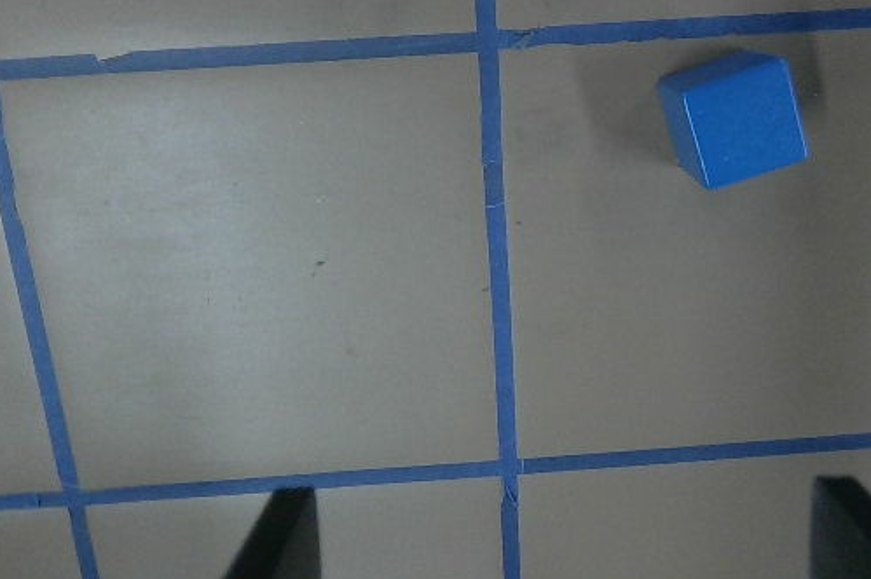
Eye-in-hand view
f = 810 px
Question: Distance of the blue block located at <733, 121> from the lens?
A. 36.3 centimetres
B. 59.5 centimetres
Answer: A

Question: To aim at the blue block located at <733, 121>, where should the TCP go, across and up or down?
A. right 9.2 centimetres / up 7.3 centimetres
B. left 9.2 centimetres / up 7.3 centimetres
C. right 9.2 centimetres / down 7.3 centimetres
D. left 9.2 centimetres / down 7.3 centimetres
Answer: A

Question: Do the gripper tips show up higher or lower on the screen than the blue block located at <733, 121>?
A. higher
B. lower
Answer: B

